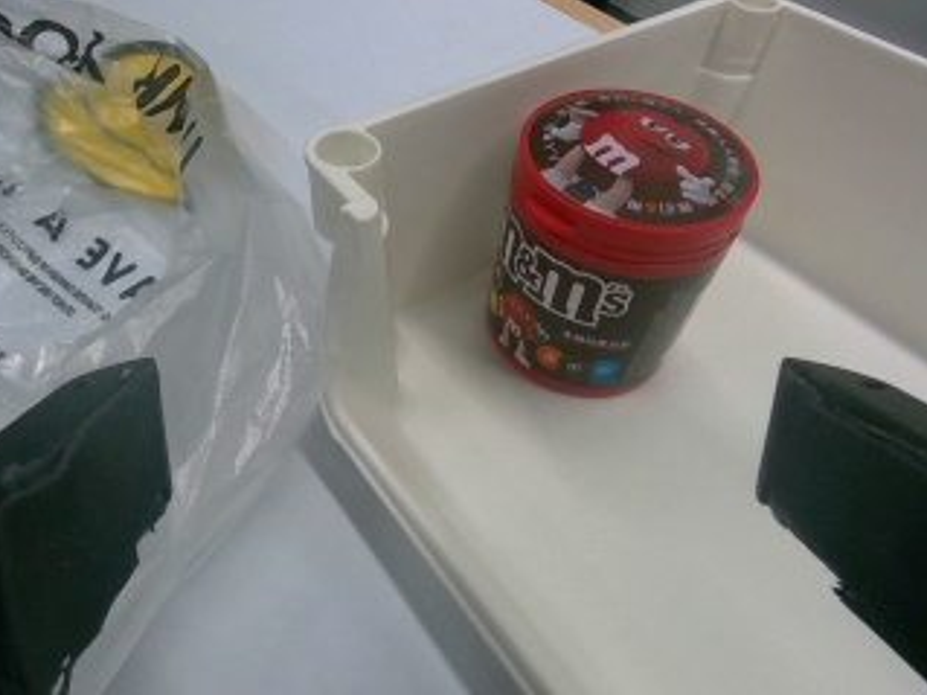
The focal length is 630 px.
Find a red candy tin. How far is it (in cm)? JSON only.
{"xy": [634, 173], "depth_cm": 16.1}
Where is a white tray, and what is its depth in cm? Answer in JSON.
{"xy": [637, 585], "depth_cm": 17.1}
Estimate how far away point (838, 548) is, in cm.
7.7
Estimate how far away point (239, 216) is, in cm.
17.2
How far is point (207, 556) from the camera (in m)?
0.169
